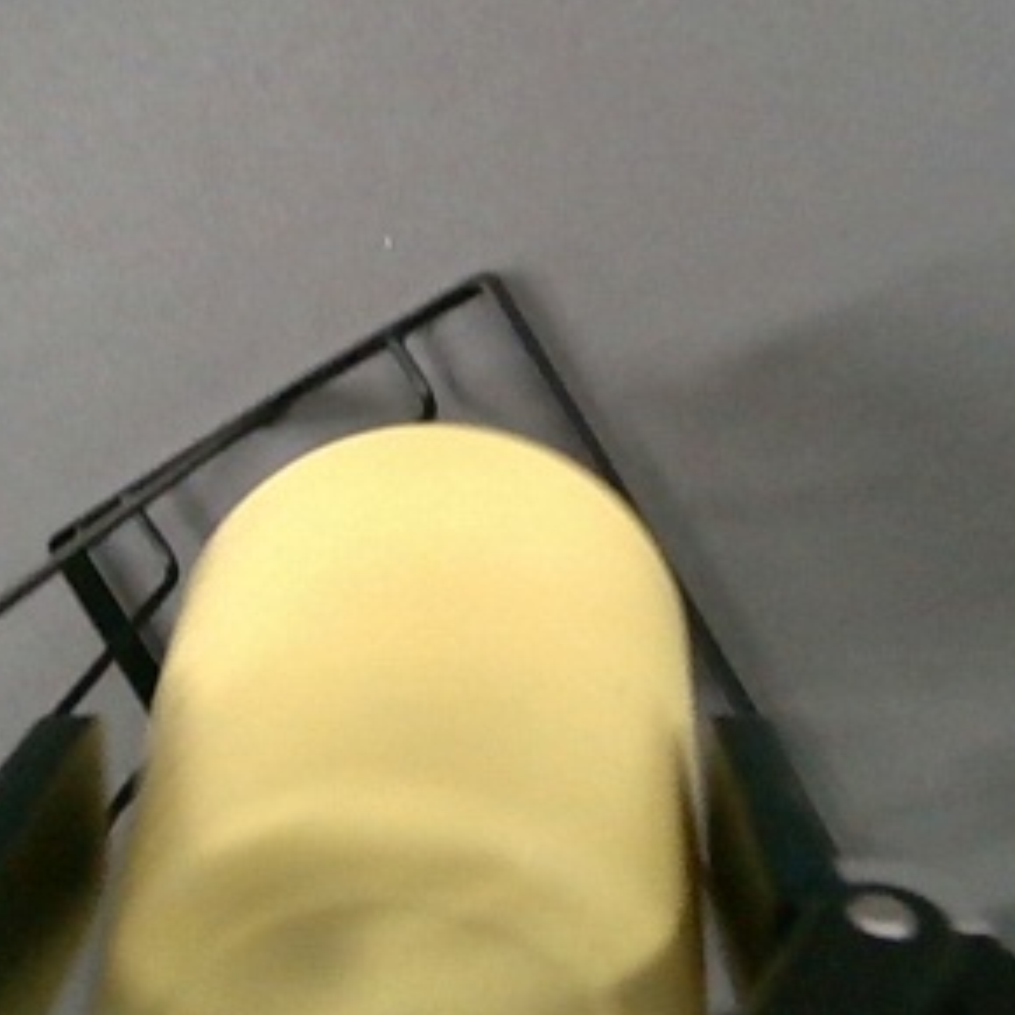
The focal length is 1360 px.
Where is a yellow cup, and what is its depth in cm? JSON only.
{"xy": [404, 901], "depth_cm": 11.8}
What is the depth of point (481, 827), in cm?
12.0
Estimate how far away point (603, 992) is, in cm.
11.9
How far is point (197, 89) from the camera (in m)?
0.31
